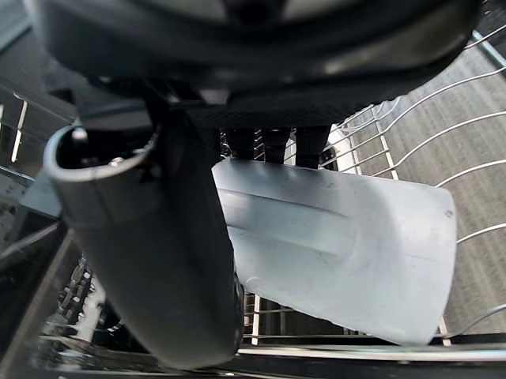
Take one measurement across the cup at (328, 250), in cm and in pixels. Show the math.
True size ≈ 6.5 cm
Endpoints: (319, 318), (340, 173)
Size in pixels = √((340 − 319)² + (318 − 173)²) = 147 px
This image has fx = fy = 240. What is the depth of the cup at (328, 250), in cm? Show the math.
Depth = focal length × true size / size in pixels = 240 × 6.5 / 147 = 10.6 cm
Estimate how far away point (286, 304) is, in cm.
9.8
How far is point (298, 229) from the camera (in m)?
0.106
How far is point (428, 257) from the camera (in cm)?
9.3
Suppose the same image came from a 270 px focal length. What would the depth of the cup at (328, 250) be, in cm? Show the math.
Depth = focal length × true size / size in pixels = 270 × 6.5 / 147 = 11.9 cm
